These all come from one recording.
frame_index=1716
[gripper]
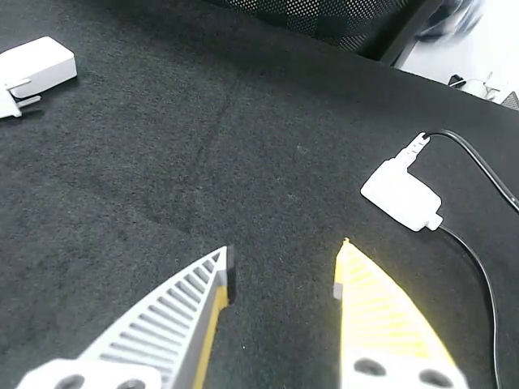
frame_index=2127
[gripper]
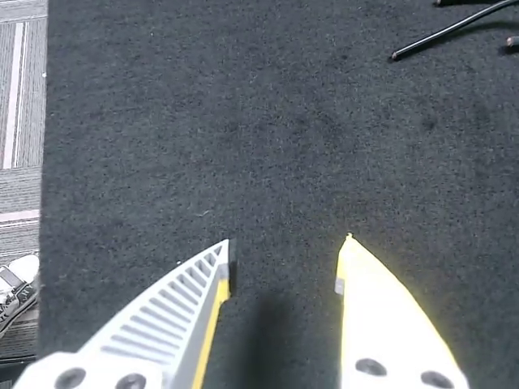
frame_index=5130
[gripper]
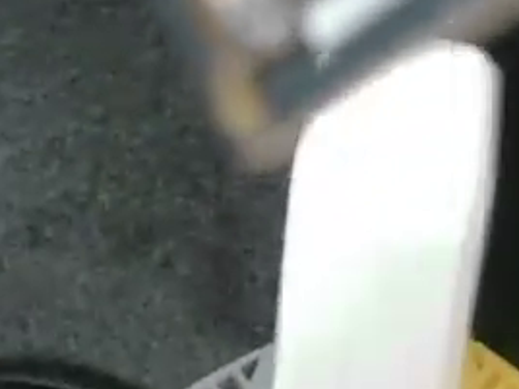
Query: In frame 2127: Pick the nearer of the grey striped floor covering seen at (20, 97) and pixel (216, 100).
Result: Pixel (216, 100)
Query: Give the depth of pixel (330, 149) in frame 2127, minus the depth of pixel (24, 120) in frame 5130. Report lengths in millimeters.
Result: 34mm
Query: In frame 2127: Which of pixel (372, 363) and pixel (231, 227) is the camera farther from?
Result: Pixel (231, 227)
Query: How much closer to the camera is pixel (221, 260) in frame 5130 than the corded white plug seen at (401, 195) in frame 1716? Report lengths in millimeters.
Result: 120mm
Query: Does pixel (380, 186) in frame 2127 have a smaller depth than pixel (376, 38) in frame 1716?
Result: Yes
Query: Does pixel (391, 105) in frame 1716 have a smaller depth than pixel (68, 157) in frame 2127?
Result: No
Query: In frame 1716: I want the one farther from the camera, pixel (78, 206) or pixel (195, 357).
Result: Pixel (78, 206)
